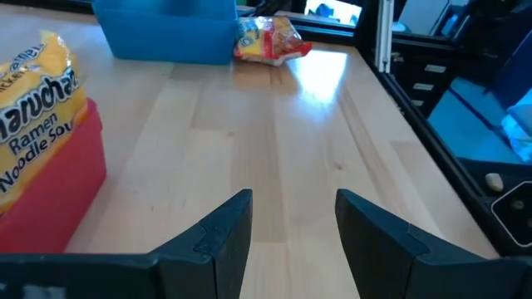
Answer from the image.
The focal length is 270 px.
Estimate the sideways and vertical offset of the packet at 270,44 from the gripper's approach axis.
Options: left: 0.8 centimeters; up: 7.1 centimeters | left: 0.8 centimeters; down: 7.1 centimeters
left: 0.8 centimeters; up: 7.1 centimeters

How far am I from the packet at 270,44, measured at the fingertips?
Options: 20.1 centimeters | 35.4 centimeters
35.4 centimeters

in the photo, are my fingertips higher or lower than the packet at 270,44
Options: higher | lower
lower

